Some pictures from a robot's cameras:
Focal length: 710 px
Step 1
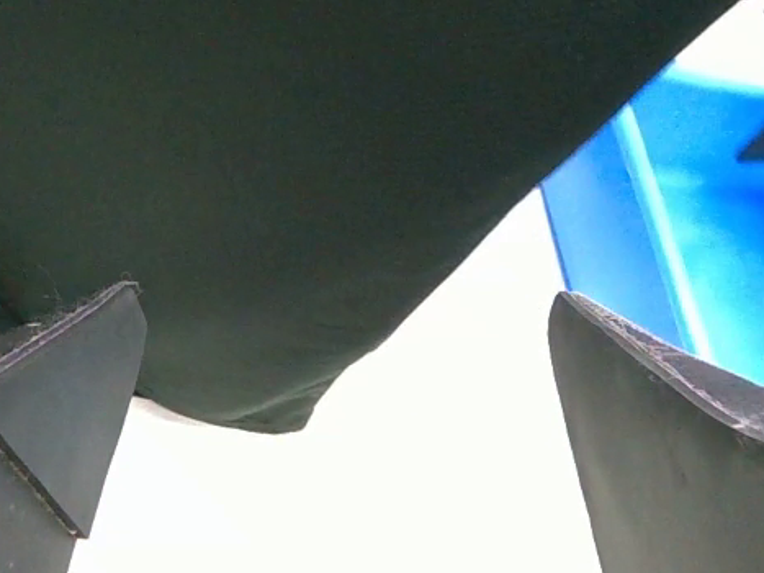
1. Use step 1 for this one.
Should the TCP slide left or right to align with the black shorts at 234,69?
left
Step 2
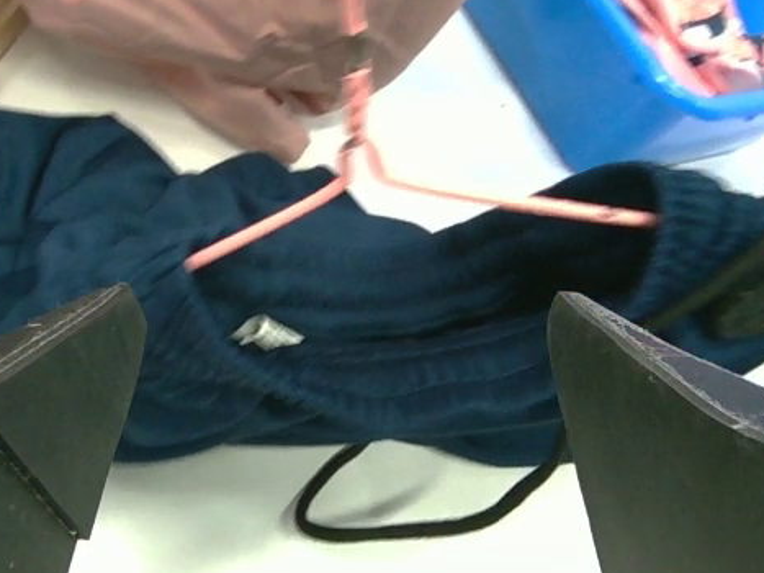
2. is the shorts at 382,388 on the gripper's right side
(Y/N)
Y
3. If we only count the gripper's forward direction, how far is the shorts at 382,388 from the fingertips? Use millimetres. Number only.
27
